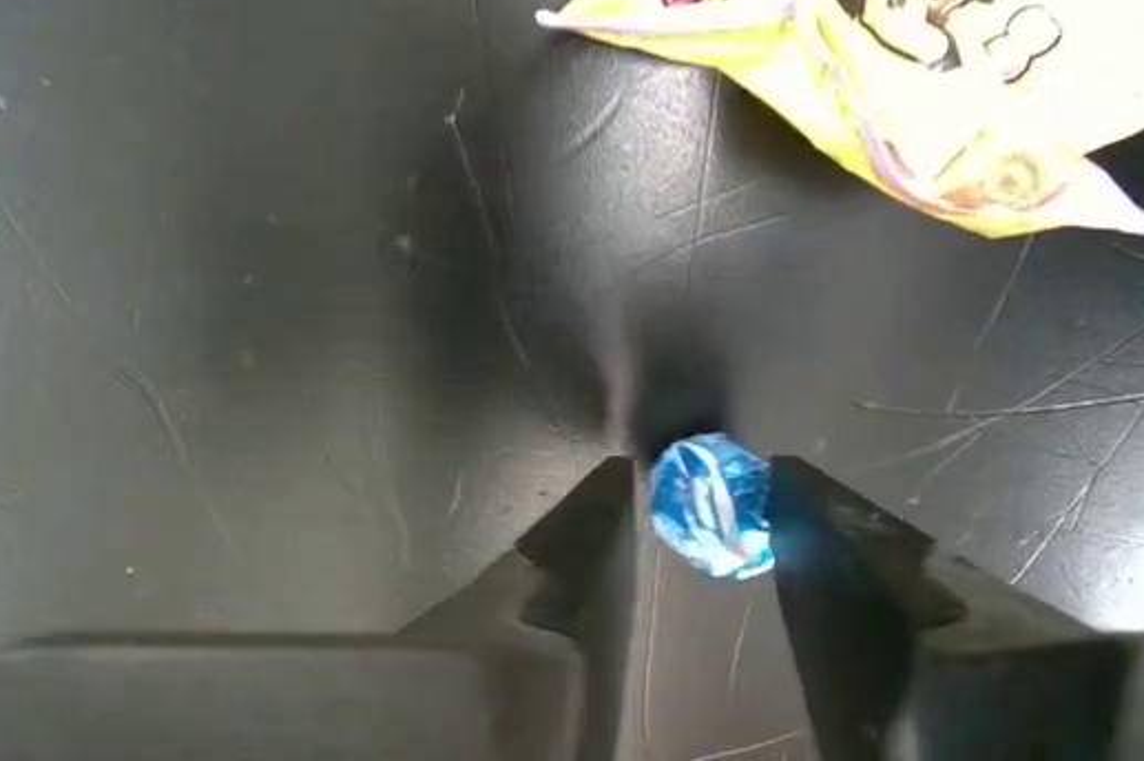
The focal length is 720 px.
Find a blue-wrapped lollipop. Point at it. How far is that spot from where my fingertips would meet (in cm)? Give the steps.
Where the fingertips would meet: pixel (699, 487), depth ~ 10.9 cm
Blue-wrapped lollipop: pixel (711, 507), depth ~ 10.1 cm
Forward = object depth - fingertip depth = 10.1 - 10.9 = -0.8 cm
Right of the fingertips ~ 0.1 cm
Down from the fingertips ~ 0.2 cm
Total distance = sqrt(forward**2 + right**2 + down**2) = sqrt((-0.8)**2 + 0.1**2 + 0.2**2) = 0.8 cm
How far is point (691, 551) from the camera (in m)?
0.104
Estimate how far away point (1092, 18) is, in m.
0.075
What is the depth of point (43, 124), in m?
0.088
